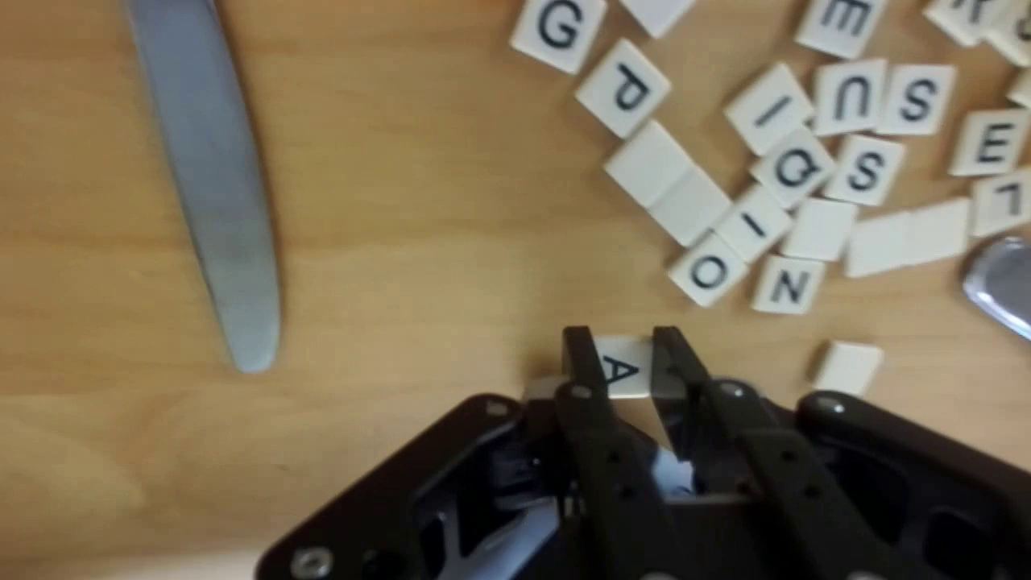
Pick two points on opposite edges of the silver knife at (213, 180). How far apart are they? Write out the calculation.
Real size ≈ 2.4 cm
Endpoints: (177, 191), (262, 166)
Apparent size = √((262 − 177)² + (191 − 166)²) = 89 px
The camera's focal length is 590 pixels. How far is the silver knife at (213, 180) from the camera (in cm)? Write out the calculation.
Depth = focal length × real size ÷ apparent size = 590 × 2.4 ÷ 89 = 15.9 cm
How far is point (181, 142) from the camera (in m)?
0.151
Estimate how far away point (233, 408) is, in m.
0.193
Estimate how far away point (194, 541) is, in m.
0.218
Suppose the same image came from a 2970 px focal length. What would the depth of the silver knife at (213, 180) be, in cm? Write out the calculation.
Depth = focal length × real size ÷ apparent size = 2970 × 2.4 ÷ 89 = 80.1 cm
